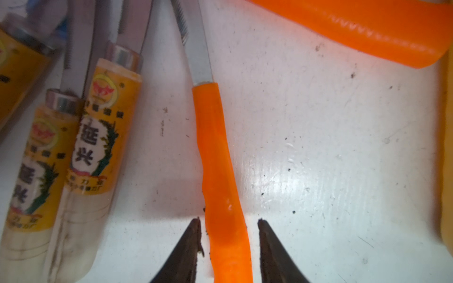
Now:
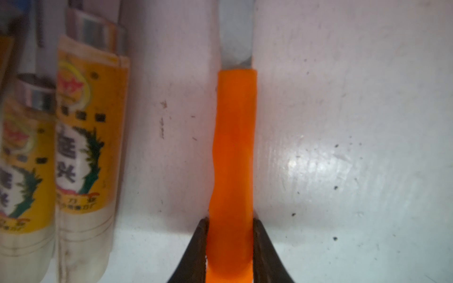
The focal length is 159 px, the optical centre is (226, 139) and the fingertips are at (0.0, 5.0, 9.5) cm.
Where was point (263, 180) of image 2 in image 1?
[238, 167]
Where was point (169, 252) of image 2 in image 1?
[159, 243]
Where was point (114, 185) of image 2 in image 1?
[115, 177]
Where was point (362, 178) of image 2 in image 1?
[305, 162]
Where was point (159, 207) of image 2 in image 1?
[154, 197]
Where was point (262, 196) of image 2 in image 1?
[239, 180]
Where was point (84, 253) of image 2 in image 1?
[83, 237]
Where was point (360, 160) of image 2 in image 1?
[302, 148]
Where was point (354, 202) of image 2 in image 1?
[302, 180]
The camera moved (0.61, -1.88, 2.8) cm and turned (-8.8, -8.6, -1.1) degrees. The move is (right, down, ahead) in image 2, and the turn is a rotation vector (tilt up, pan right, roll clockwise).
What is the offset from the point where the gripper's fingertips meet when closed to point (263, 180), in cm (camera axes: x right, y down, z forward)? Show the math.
Match in image 1: (238, 167)
Lens distortion: small
Without the rotation = (238, 167) rotated by (8.8, 8.6, 1.1) degrees = (262, 143)
Parallax in y = 143 - 180 = -37 px
Pixels from centre = 143 - 139 = 4 px
Depth = (focal length * move down - pixels from centre * move ahead) / parallax = (159 * (-1.88) - 4 * 2.8) / (-37) = (-298.92 - 11.2) / (-37) = -310.12 / (-37) = 8.4 cm
Right of the camera ≈ 1.9 cm
Down from the camera ≈ 2.0 cm
Offset = (right, down, depth) - fingertips = (1.9, 2.0, 8.4) - (0.0, 5.0, 9.5) = (1.9, -3.0, -1.1) cm
Is that point where the fingertips would close? no
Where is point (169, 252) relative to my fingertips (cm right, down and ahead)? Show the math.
Match in image 1: (159, 243)
Lens distortion: small
Without the rotation = (159, 243) rotated by (8.8, 8.6, 1.1) degrees = (188, 206)
Parallax in y = 206 - 252 = -46 px
Pixels from centre = 206 - 139 = 67 px
Depth = (focal length * move down - pixels from centre * move ahead) / parallax = (159 * (-1.88) - 67 * 2.8) / (-46) = (-298.92 - 187.6) / (-46) = -486.52 / (-46) = 10.6 cm
Right of the camera ≈ -3.8 cm
Down from the camera ≈ 7.1 cm
Offset = (right, down, depth) - fingertips = (-3.8, 7.1, 10.6) - (0.0, 5.0, 9.5) = (-3.8, 2.1, 1.1) cm
Is that point where the fingertips would close? no
